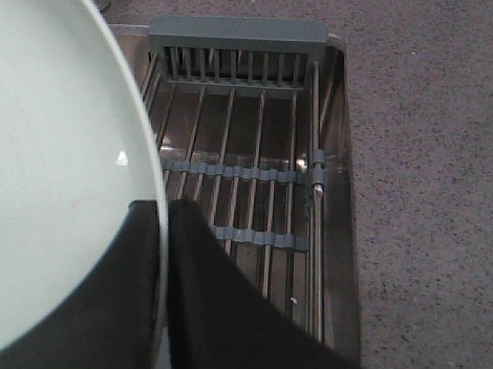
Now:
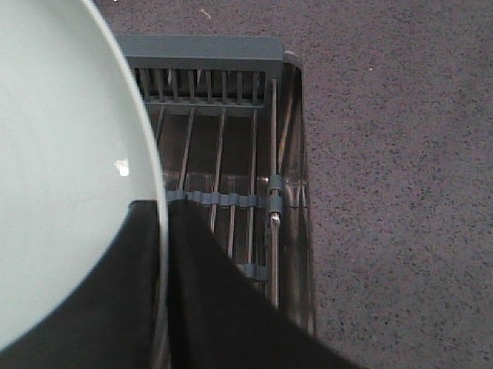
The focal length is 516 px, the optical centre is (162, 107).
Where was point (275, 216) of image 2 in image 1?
[318, 187]
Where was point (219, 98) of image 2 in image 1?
[259, 79]
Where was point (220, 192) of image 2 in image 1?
[260, 168]
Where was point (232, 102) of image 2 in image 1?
[272, 83]
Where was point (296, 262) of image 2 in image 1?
[337, 231]
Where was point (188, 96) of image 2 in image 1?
[228, 77]
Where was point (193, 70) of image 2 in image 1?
[235, 51]
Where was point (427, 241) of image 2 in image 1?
[468, 214]
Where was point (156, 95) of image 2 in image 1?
[198, 76]
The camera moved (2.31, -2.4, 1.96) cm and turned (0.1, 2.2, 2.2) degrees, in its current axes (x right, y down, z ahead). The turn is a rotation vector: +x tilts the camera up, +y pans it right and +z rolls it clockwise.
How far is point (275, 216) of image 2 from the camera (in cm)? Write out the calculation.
Match in image 1: (318, 187)
Lens distortion: small
Corrected for the turn = (318, 187) rotated by (-0.1, -2.2, -2.2) degrees = (300, 181)
Parallax in y = 181 - 216 = -35 px
Pixels from centre = 181 - 107 = 74 px
Depth = (focal length * move down - pixels from centre * move ahead) / parallax = (516 * (-2.4) - 74 * 1.96) / (-35) = (-1238.4 - 145.04) / (-35) = -1383.44 / (-35) = 39.5 cm
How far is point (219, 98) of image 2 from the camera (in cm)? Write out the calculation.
Match in image 1: (259, 79)
Lens distortion: small
Corrected for the turn = (259, 79) rotated by (-0.1, -2.2, -2.2) degrees = (238, 77)
Parallax in y = 77 - 98 = -21 px
Pixels from centre = 77 - 107 = -30 px
Depth = (focal length * move down - pixels from centre * move ahead) / parallax = (516 * (-2.4) - (-30) * 1.96) / (-21) = (-1238.4 - (-58.8)) / (-21) = -1179.6 / (-21) = 56.2 cm
